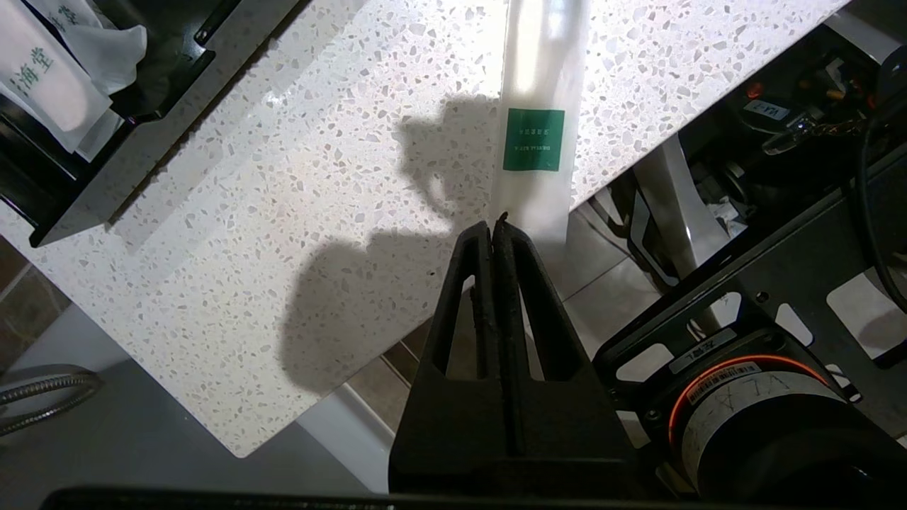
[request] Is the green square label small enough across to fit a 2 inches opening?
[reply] Yes
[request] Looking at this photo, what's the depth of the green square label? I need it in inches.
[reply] About 8.3 inches
